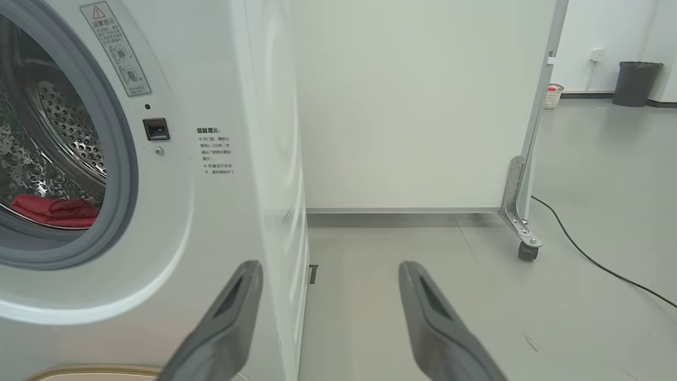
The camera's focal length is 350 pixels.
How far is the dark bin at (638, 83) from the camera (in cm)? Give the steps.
Physical size ≈ 21.8 cm
Edge pixels: (618, 80), (652, 86)
Size in the image = √((652 − 618)² + (86 − 80)²) = 35 px
Depth = focal length × physical size / size in the image = 350 × 21.8 / 35 = 218.0 cm
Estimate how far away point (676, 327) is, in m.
0.68
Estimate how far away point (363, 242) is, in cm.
100.1
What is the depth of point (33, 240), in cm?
43.7
